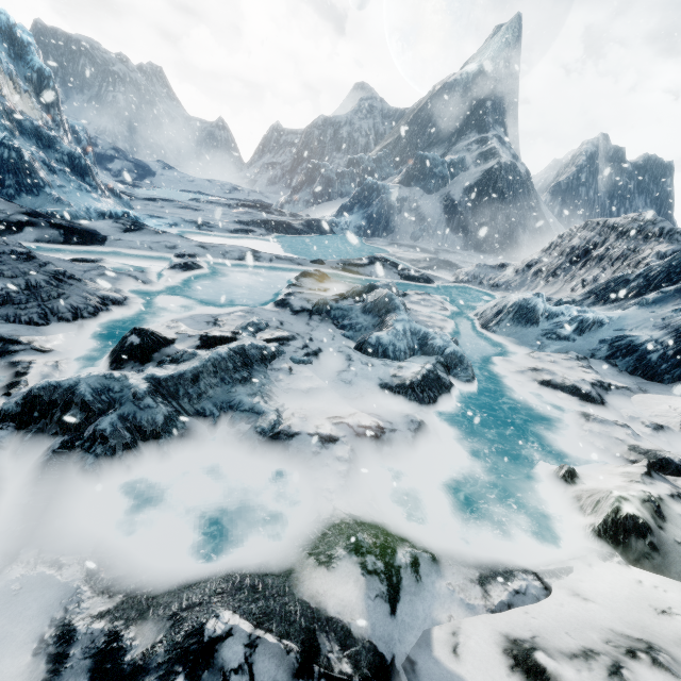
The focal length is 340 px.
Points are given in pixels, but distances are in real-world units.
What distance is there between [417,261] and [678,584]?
22.0 meters

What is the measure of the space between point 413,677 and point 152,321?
809 centimetres

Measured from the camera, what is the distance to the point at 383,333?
8.41 meters

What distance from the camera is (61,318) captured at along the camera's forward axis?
7055 millimetres

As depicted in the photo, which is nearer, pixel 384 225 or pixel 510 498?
pixel 510 498

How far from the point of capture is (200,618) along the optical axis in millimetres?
2334

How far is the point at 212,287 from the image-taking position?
11992 mm

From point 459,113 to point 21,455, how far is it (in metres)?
65.3

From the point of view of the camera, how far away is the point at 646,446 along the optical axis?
20.4 ft

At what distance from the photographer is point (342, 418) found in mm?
5539

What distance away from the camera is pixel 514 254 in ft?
122

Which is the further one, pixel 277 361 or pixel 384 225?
pixel 384 225

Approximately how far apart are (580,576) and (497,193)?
43112mm

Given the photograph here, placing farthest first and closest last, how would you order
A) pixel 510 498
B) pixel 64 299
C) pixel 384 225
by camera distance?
1. pixel 384 225
2. pixel 64 299
3. pixel 510 498

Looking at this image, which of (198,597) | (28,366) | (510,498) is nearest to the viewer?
(198,597)

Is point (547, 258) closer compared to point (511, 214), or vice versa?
point (547, 258)

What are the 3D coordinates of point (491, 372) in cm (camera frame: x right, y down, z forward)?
(397, 86, 898)

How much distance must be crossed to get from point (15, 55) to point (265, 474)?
43704 millimetres

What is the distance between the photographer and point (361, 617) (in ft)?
9.39

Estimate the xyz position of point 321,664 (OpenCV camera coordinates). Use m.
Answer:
(-0.13, 2.33, 2.45)

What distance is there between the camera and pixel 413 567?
3.37 m

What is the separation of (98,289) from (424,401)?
824 centimetres

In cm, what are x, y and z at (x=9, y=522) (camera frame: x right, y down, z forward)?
(-327, 180, 336)
